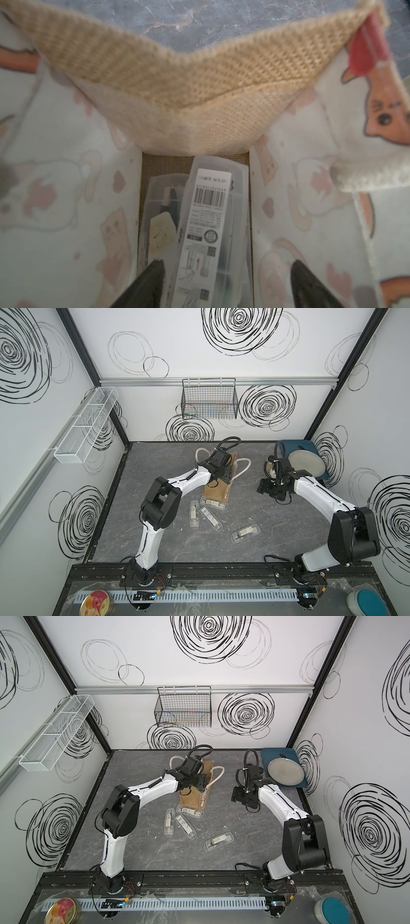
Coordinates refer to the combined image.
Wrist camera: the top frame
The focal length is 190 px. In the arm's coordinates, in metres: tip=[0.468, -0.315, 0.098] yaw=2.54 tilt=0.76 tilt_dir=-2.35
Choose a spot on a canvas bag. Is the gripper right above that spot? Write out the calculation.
Canvas bag: pixel (48, 223)
Where the gripper would land: (223, 259)
Offset right in the picture ≈ -0.080 m
Offset up in the picture ≈ 0.021 m
Picture right, in the arm's axes = (cos(yaw), sin(yaw)) = (cos(2.54), sin(2.54)) = (-0.824, 0.566)
Picture up, in the arm's axes = (-sin(yaw), cos(yaw)) = (-0.566, -0.824)
Move = offset right × picture right + offset up × picture up = -0.080 × (-0.824, 0.566) + 0.021 × (-0.566, -0.824) = (0.054, -0.063) m
Target = tip + move = (0.468, -0.315) + (0.054, -0.063) = (0.522, -0.378) m
Distance to move = √(0.054² + (-0.063)²) = 0.083 m
Lined up (within 0.02 m)? 0.083 ≥ 0.02, so no
